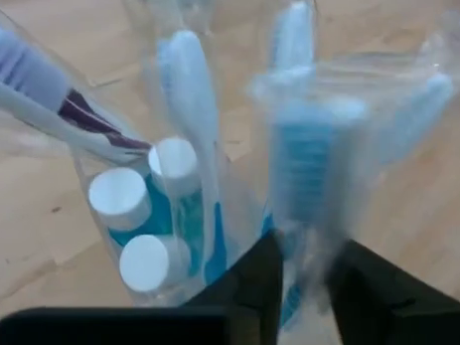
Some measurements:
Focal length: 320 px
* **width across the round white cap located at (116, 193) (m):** 0.02
